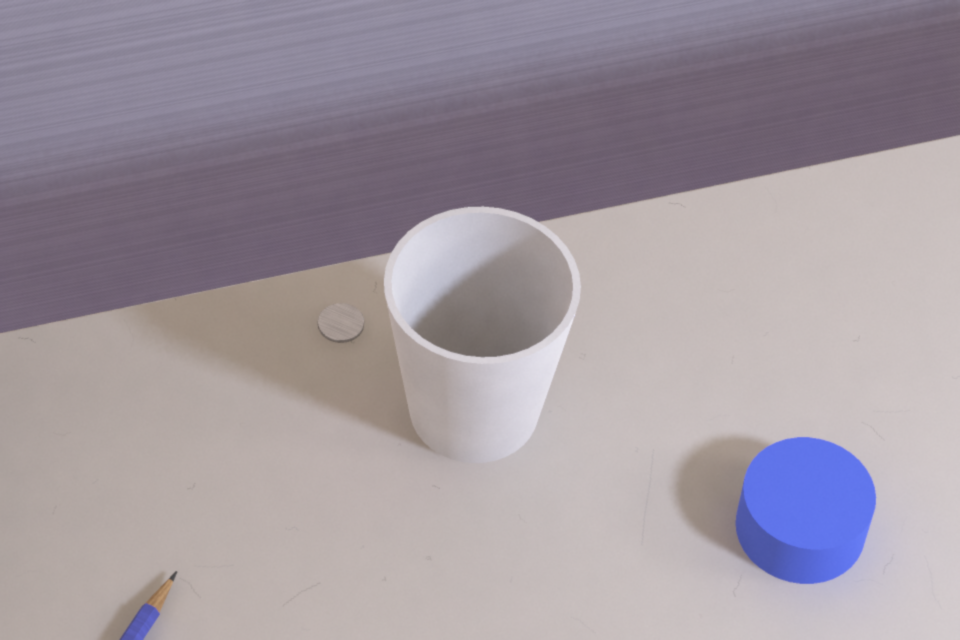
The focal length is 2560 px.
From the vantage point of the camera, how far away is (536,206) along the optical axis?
5.528 feet

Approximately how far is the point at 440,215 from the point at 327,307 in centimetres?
9.8

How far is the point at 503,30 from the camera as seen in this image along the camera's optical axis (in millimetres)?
1536

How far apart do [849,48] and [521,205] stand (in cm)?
23.5

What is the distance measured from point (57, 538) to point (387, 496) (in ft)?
0.44

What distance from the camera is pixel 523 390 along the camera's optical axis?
1002mm

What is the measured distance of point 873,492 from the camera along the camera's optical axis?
1.02 m

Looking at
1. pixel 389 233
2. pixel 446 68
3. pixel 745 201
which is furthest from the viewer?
pixel 389 233

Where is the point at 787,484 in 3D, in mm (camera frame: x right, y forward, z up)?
(122, 1017, -65)

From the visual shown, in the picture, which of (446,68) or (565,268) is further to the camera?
(446,68)

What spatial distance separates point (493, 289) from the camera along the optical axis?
41.20 inches

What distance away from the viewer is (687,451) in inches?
41.61

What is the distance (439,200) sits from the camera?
1650mm

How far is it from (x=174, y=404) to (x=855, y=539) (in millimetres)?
285

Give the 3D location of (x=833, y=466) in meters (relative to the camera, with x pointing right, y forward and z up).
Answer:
(0.141, 1.023, -0.059)

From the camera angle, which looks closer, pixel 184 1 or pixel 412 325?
pixel 412 325

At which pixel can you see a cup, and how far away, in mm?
[479,311], 1056 mm

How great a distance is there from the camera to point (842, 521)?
1008 millimetres
